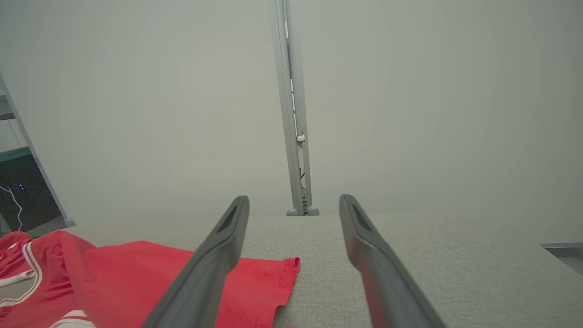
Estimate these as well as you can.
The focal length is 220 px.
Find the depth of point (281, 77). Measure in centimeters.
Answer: 63.7 centimetres
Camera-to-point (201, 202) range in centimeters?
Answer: 78.6 centimetres
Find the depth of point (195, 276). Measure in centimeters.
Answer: 6.5 centimetres
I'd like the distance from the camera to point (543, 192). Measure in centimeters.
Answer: 62.8 centimetres
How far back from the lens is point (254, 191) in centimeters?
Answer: 75.2 centimetres
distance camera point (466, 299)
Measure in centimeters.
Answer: 24.7 centimetres
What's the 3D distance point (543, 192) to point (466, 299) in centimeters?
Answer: 67.0 centimetres
